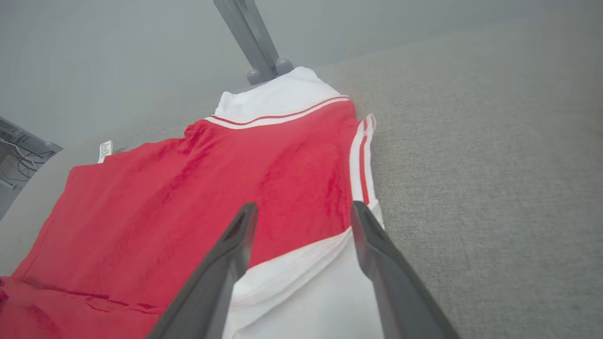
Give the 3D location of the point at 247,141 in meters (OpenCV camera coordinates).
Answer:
(-0.052, -0.046, 0.224)

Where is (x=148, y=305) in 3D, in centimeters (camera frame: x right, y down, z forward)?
(-11.2, 8.6, 16.7)

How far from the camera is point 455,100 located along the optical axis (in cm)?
18.1

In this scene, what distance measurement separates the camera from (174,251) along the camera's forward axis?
18.6cm

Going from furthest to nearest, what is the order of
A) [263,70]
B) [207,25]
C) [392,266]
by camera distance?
[263,70] → [207,25] → [392,266]

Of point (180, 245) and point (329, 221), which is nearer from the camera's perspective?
point (329, 221)

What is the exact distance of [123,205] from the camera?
23.8 cm

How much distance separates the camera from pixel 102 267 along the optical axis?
20.3cm

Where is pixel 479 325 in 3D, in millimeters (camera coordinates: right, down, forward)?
(88, 68, 110)

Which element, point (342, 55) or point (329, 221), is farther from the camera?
point (342, 55)

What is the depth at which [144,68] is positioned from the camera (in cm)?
57.7

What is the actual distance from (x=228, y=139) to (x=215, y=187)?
0.056 m

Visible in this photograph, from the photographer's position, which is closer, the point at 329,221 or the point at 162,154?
the point at 329,221

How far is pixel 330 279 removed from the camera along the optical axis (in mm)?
140

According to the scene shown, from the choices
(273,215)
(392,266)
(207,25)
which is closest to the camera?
(392,266)

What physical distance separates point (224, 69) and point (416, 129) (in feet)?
1.777

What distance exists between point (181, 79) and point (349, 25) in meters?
0.437

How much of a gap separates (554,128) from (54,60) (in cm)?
95.4

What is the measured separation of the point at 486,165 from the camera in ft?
0.481

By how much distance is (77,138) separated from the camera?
2.835ft

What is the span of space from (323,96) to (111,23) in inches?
22.47

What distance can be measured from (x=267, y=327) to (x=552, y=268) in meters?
0.156

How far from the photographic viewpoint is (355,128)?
0.613 ft
